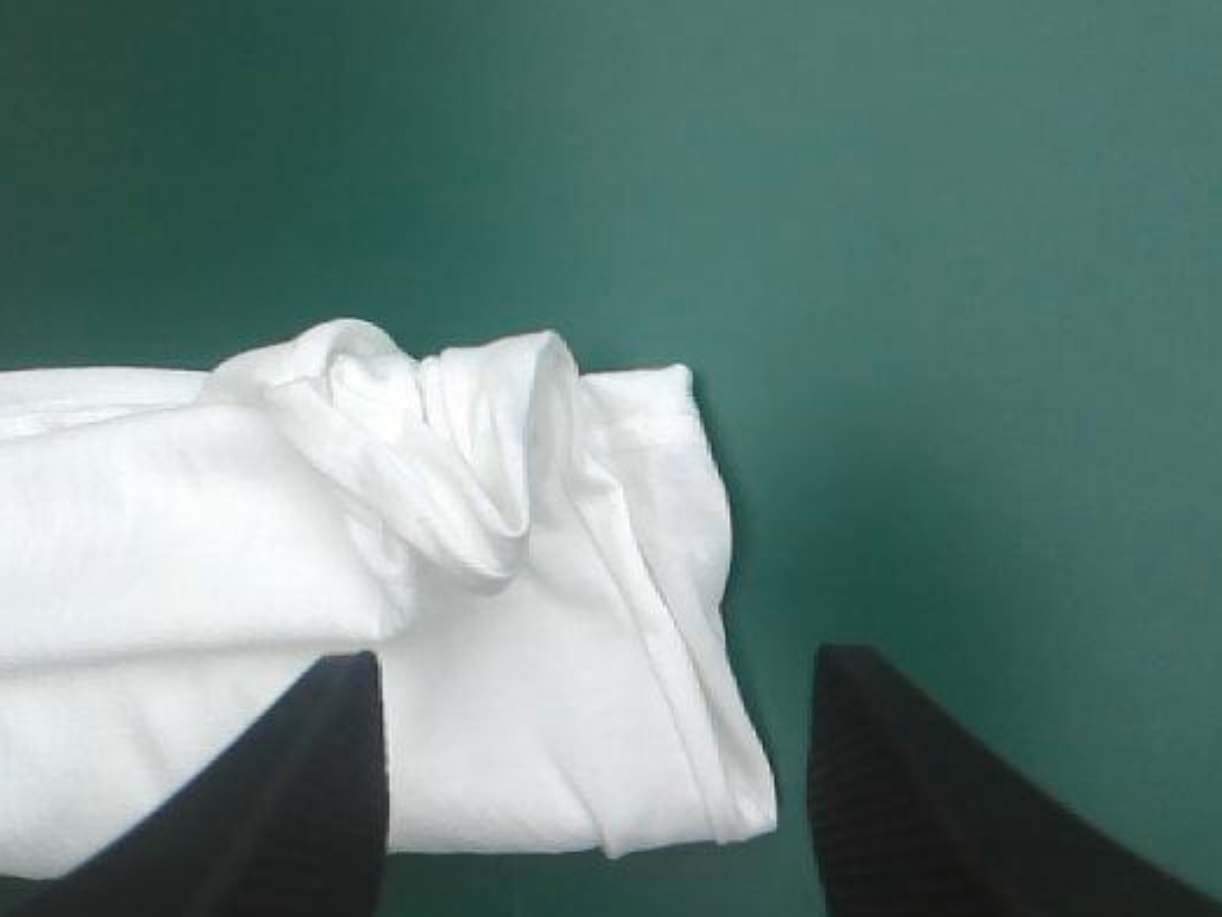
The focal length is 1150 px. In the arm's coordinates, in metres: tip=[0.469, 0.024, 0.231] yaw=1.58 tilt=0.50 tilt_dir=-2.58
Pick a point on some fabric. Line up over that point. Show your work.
Fabric: at (89, 565)
Spot straight below the gripper: (751, 609)
Offset right in the image ≈ -0.147 m
Offset up in the image ≈ 0.006 m
Image right, in the arm's axes = (cos(yaw), sin(yaw)) = (cos(1.58), sin(1.58)) = (-0.009, 1.000)
Image up, in the arm's axes = (-sin(yaw), cos(yaw)) = (-1.000, -0.009)
Move = offset right * image right + offset up * image up = -0.147 * (-0.009, 1.000) + 0.006 * (-1.000, -0.009) = (-0.005, -0.147) m
Target = tip + move = (0.469, 0.024) + (-0.005, -0.147) = (0.464, -0.123) m
Distance to move = sqrt((-0.005)^2 + (-0.147)^2) = 0.147 m
Lined up to begin with (within 0.02 m)? 0.147 >= 0.02, so no
